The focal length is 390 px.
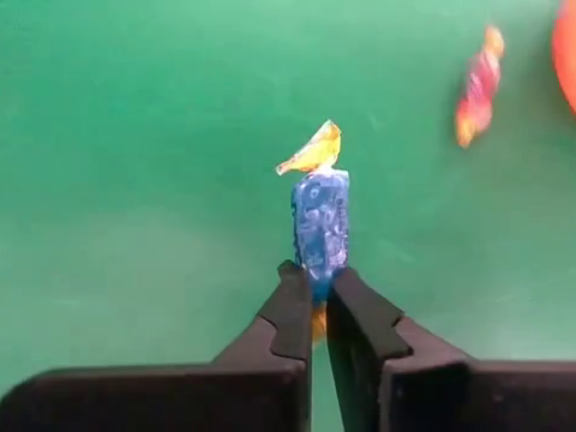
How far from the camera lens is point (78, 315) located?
19.0 centimetres

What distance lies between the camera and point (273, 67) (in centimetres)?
20.0

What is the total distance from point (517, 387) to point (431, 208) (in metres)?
0.159

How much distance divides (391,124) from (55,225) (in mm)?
177

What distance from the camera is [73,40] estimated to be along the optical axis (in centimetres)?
21.0

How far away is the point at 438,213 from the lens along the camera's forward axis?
185 millimetres

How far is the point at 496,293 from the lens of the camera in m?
0.178

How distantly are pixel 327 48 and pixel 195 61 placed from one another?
0.069m

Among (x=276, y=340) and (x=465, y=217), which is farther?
(x=465, y=217)

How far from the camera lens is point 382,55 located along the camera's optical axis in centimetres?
19.7

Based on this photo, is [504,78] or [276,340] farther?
[504,78]

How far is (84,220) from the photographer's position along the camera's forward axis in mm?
196

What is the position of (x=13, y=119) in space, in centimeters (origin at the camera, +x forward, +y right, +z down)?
(20.6, -14.7, -5.2)

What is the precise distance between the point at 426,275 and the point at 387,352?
0.425ft

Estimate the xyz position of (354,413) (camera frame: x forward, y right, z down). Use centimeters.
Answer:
(7.5, 1.3, 3.8)

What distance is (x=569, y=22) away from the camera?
0.172m

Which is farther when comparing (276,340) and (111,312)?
(111,312)
